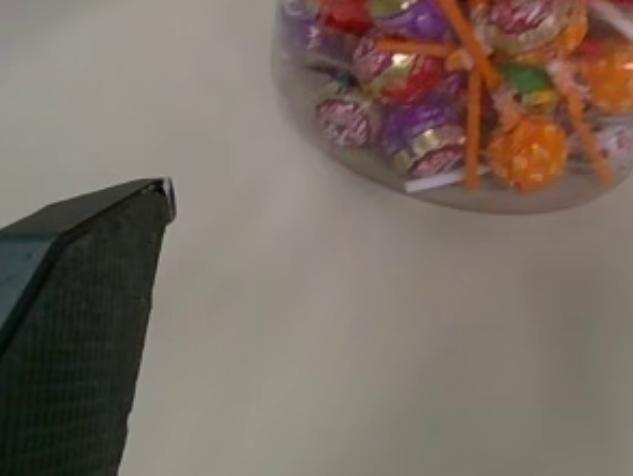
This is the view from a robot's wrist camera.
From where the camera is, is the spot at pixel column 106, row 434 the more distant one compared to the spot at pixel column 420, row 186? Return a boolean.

False

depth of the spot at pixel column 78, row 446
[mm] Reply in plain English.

The camera is separated from the spot at pixel column 78, row 446 by 79 mm.

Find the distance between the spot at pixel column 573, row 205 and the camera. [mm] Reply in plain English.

The spot at pixel column 573, row 205 is at a depth of 261 mm.

